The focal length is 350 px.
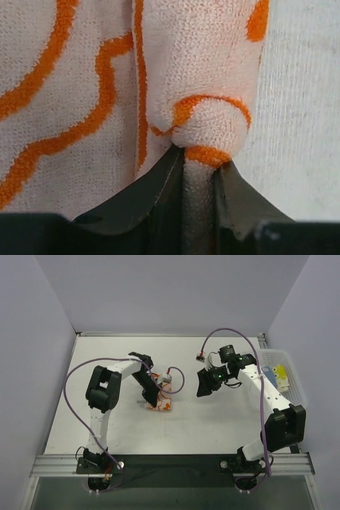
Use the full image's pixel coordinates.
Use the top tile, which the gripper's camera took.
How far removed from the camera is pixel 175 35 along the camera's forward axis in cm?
11.5

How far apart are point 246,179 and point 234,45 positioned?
0.333ft

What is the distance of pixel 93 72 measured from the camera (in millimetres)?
141

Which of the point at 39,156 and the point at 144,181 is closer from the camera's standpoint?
the point at 144,181

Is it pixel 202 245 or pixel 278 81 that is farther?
pixel 278 81

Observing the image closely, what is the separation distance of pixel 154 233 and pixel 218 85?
0.218 ft

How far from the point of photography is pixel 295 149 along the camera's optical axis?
0.701 ft

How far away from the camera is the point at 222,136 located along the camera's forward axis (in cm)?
12.1

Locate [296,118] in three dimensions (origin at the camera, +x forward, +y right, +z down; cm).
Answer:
(20.8, 7.9, -0.5)

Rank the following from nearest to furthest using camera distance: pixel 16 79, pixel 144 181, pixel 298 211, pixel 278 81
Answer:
1. pixel 144 181
2. pixel 16 79
3. pixel 278 81
4. pixel 298 211

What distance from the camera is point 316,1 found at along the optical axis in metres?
0.193

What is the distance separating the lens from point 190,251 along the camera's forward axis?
119 millimetres

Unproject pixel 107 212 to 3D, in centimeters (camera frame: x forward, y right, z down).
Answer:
(8.1, -1.4, 1.9)

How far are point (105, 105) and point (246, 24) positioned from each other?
0.216 feet

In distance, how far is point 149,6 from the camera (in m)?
0.119

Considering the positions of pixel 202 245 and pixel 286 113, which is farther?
pixel 286 113

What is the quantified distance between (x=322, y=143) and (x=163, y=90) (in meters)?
0.151

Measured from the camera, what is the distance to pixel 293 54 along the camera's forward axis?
0.194 m

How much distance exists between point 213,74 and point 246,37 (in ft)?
0.059

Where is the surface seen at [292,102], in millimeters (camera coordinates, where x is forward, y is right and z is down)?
(203, 75, -15)

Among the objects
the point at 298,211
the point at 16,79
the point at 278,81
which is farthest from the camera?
the point at 298,211

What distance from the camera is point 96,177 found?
0.503 feet

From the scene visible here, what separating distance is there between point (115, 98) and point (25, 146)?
1.51 inches
